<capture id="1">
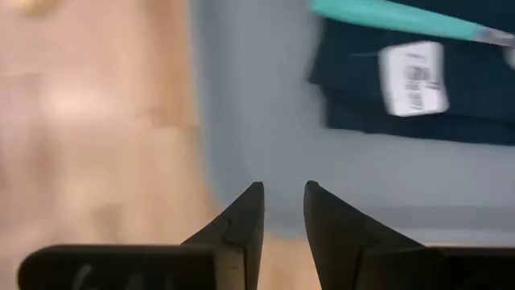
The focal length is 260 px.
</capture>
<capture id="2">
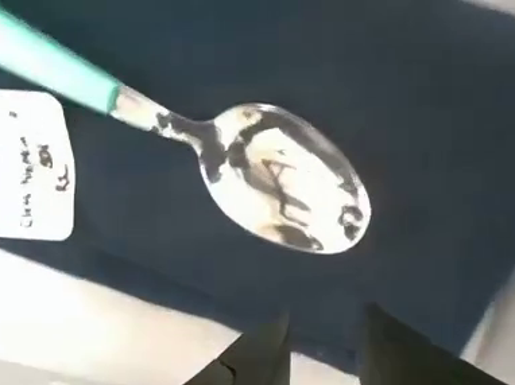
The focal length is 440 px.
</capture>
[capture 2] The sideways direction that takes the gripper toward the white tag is left.
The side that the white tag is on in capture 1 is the right.
